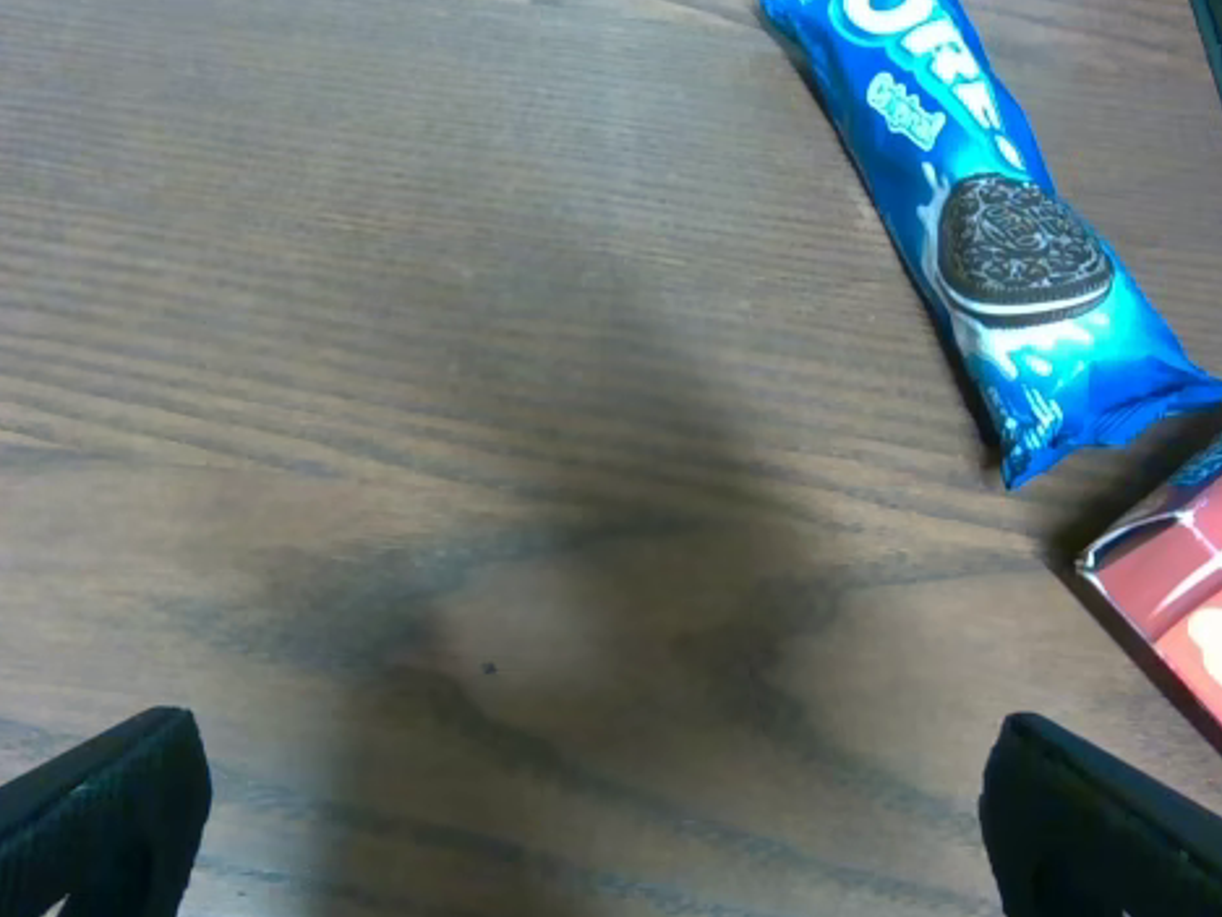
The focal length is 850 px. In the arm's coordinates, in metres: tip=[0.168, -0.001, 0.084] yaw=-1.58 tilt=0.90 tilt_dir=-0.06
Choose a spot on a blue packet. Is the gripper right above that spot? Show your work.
Blue packet: at (1079, 364)
Spot straight below the gripper: (553, 803)
Offset right in the image ~ 0.119 m
Offset up in the image ~ 0.094 m
Image right, in the arm's axes = (cos(yaw), sin(yaw)) = (cos(-1.58), sin(-1.58)) = (-0.009, -1.000)
Image up, in the arm's axes = (-sin(yaw), cos(yaw)) = (1.000, -0.009)
Move = offset right * image right + offset up * image up = 0.119 * (-0.009, -1.000) + 0.094 * (1.000, -0.009) = (0.093, -0.120) m
Target = tip + move = (0.168, -0.001) + (0.093, -0.120) = (0.261, -0.121) m
Distance to move = sqrt(0.093**2 + (-0.120)**2) = 0.152 m
Lined up (within 0.02 m)? 0.152 >= 0.02, so no
